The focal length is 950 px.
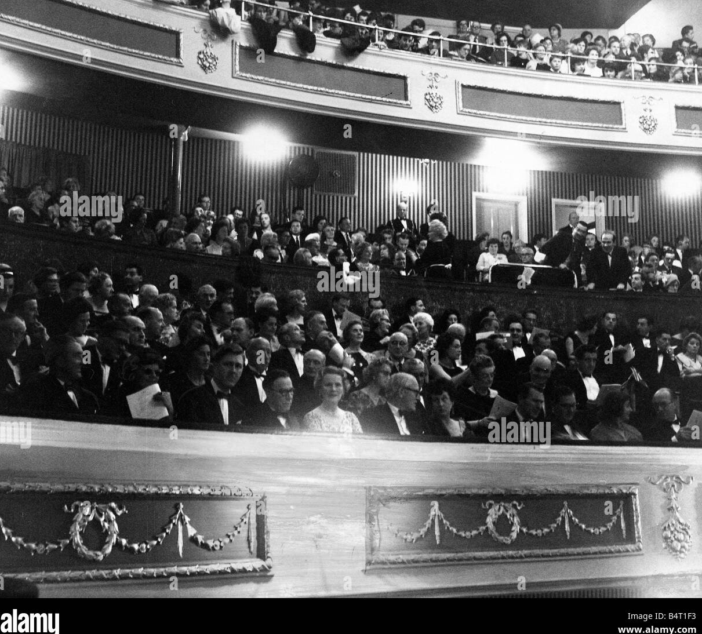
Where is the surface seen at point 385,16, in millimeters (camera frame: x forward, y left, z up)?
(6208, -227, 1964)

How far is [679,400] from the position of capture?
4644 mm

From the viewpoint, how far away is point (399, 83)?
6.07 metres

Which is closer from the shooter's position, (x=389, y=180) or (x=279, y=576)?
(x=279, y=576)

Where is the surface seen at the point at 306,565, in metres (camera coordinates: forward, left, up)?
(3.73, 0.17, -0.97)

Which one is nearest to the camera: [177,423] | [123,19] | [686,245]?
[177,423]

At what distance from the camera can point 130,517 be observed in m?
3.47

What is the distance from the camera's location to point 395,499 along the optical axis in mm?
3938

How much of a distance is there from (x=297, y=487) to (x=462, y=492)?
2.41ft

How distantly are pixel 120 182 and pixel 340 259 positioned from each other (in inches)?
62.2

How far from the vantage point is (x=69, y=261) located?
13.2 feet

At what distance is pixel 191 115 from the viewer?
581 centimetres

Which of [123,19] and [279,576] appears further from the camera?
[123,19]

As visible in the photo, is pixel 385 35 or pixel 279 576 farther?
pixel 385 35

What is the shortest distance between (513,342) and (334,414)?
1110 mm

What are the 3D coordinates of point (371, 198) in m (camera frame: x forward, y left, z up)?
(6.42, -0.14, 0.80)

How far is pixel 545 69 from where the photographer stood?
6576mm

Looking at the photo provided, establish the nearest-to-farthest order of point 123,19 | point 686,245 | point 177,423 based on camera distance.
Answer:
point 177,423 < point 123,19 < point 686,245

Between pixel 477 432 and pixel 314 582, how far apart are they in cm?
101

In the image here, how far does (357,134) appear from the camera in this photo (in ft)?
20.2

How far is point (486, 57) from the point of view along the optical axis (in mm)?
6516

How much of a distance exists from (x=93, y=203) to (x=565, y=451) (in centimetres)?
253
